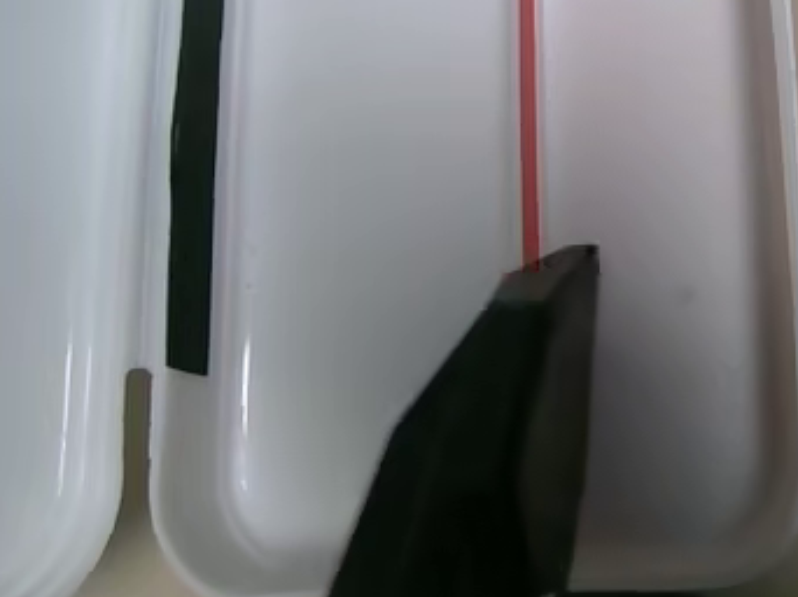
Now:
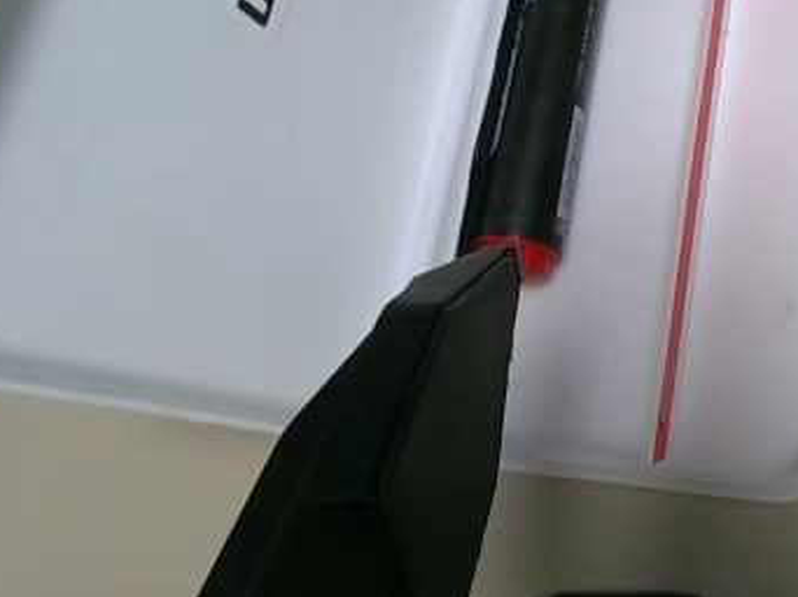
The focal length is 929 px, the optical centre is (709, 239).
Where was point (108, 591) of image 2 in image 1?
out of view
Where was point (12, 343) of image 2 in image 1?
out of view
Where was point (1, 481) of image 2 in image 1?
out of view
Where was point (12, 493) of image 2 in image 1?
out of view
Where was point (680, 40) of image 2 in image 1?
out of view
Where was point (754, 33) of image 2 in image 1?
out of view
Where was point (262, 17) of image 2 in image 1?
out of view
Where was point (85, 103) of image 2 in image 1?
out of view
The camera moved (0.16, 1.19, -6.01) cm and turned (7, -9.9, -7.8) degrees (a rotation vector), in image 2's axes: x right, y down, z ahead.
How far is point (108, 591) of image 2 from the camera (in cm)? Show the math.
Same point in image 1: out of view, so can't triangulate
Estimated depth ≈ 18.2 cm
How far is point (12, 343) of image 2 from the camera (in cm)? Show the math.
Same point in image 1: out of view, so can't triangulate
Estimated depth ≈ 12.9 cm
